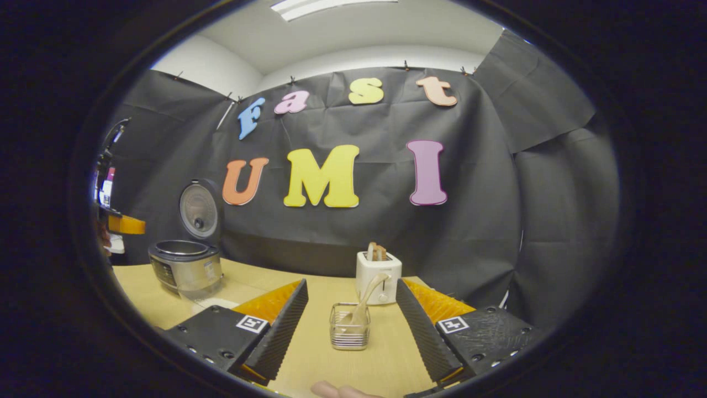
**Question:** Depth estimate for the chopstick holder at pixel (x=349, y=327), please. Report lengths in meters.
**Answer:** ~0.248 m

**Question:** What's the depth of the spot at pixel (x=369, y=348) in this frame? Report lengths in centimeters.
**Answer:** ~25.9 cm

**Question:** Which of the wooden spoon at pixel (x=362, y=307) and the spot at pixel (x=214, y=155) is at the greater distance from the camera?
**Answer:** The spot at pixel (x=214, y=155)

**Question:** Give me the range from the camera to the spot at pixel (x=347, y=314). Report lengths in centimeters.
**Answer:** ~30.3 cm

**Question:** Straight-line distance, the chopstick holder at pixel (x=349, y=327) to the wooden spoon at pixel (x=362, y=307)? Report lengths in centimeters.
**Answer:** ~5.4 cm

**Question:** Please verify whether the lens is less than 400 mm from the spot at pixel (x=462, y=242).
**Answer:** No

